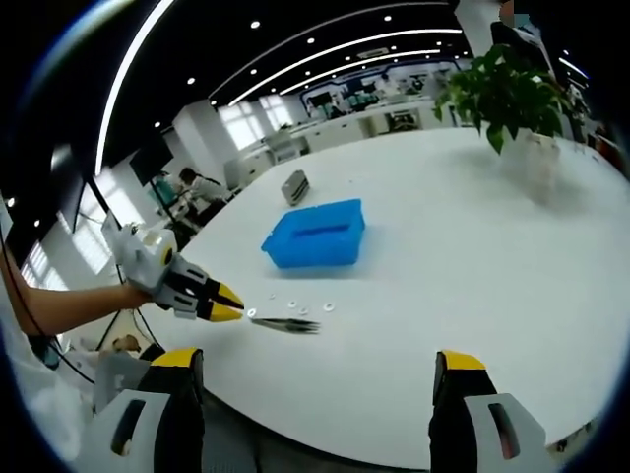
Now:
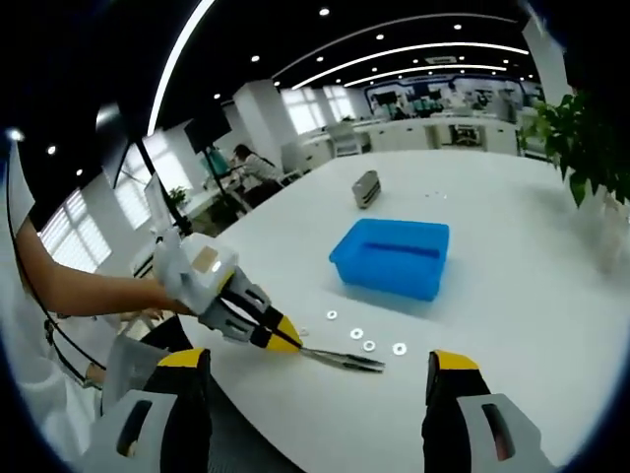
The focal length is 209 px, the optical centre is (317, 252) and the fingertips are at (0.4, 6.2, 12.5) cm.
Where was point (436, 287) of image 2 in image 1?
[356, 252]
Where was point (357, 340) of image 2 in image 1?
[294, 308]
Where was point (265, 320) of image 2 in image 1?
[206, 291]
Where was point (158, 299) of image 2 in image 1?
[120, 297]
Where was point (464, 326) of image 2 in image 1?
[386, 278]
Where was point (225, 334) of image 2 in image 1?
[176, 309]
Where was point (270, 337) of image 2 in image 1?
[212, 306]
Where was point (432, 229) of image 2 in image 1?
[347, 205]
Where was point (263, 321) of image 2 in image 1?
[205, 294]
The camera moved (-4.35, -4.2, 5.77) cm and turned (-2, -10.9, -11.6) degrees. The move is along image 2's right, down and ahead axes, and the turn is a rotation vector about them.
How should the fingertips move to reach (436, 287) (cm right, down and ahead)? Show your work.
Match in image 1: (356, 252)
Lens distortion: too large to triangulate
Depth: about 23.4 cm
Right of the camera: about 15.3 cm
Down from the camera: about 4.5 cm
From the fingertips = (right, down, depth) - fingertips = (15.3, 4.5, 23.4) - (0.4, 6.2, 12.5) = (14.9, -1.7, 10.9) cm
If I closed now, would that point be between the fingertips? no
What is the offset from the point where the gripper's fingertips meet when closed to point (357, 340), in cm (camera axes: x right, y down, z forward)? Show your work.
Match in image 1: (294, 308)
Lens distortion: too large to triangulate
Depth: about 24.6 cm
Right of the camera: about 5.1 cm
Down from the camera: about 11.3 cm
From the fingertips = (right, down, depth) - fingertips = (5.1, 11.3, 24.6) - (0.4, 6.2, 12.5) = (4.7, 5.1, 12.1) cm
If I closed now, would that point be between the fingertips? no
